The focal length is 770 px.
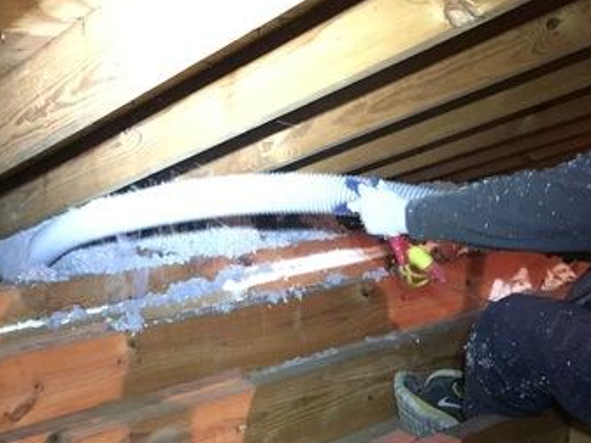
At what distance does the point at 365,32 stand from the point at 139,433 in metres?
0.97

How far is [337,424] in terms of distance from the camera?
6.63 feet

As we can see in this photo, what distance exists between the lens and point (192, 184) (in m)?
2.19

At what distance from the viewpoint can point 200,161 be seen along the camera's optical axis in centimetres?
258

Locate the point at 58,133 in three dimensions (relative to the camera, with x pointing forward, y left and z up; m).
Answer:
(1.92, 0.57, 0.21)

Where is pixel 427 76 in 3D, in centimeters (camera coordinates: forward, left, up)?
(202, -35, 38)

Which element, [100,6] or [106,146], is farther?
[106,146]

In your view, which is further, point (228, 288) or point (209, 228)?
point (209, 228)

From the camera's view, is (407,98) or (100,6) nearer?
(100,6)

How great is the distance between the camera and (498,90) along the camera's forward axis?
2.18 metres

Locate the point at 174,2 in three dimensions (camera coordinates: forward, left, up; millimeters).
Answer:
(1551, 233, 426)

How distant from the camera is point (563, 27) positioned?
180 cm

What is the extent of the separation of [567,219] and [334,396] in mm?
834

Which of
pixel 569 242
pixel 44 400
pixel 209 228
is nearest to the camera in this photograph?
pixel 569 242

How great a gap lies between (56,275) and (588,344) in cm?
159

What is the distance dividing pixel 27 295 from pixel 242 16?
116cm

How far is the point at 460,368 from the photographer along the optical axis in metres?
2.29

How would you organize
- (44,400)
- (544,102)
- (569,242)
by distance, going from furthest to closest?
(544,102) > (44,400) > (569,242)

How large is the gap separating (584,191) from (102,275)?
150cm

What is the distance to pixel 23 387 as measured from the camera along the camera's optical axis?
5.89 ft

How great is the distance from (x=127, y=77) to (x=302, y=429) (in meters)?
0.94

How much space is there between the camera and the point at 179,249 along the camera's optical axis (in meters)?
2.71

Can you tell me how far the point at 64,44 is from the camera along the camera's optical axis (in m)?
1.82
